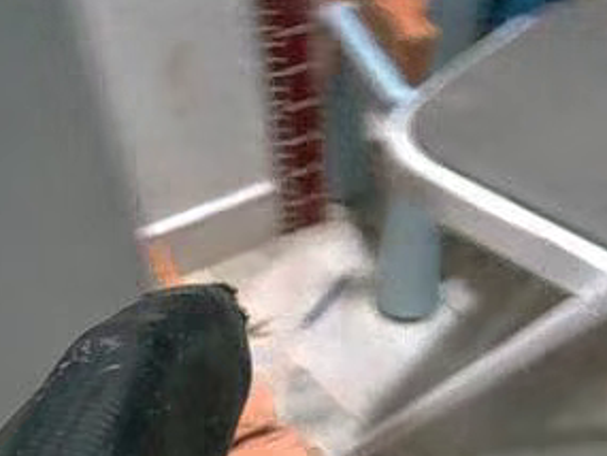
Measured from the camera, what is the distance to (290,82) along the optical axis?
1047 millimetres

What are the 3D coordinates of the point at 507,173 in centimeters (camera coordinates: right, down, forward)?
(14.6, -3.9, 61.5)

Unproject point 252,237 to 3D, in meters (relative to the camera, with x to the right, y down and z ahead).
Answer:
(-0.065, 0.014, 1.171)

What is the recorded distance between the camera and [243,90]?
1.058 metres

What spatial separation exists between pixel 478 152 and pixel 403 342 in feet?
1.414

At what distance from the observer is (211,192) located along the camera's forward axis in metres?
1.116

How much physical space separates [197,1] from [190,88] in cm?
10.0

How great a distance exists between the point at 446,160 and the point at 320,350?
44.5cm

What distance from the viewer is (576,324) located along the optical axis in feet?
1.863

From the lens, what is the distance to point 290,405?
96.2 centimetres

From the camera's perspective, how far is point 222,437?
9.4cm

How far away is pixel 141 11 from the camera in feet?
3.079

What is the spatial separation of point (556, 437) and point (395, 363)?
0.202 meters

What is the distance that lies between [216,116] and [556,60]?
0.449 meters

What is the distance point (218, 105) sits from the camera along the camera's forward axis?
1.052m

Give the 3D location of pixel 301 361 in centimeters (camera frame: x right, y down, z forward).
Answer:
(-0.1, 15.4, 100.9)

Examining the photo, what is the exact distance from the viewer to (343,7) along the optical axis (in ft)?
3.303
